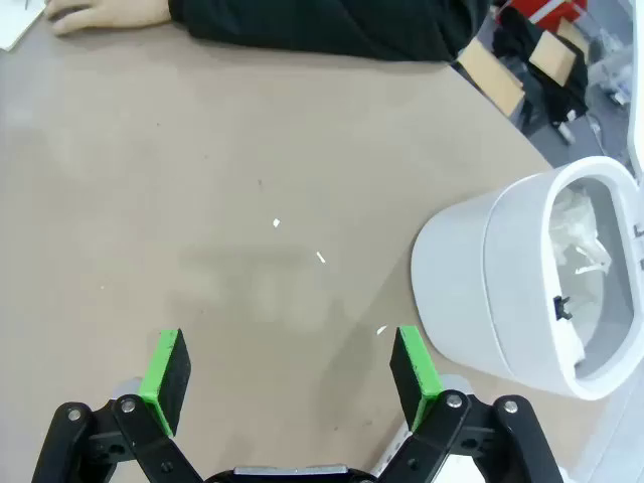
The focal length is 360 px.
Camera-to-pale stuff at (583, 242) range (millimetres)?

About 189 mm

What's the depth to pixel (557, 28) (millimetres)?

About 1218 mm

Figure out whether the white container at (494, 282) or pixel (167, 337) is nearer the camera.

Pixel (167, 337)

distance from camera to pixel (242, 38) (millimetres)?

About 246 mm

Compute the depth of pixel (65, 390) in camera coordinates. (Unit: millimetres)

About 203 mm

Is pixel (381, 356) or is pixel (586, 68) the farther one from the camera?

Pixel (586, 68)

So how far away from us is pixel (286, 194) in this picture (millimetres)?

About 253 mm

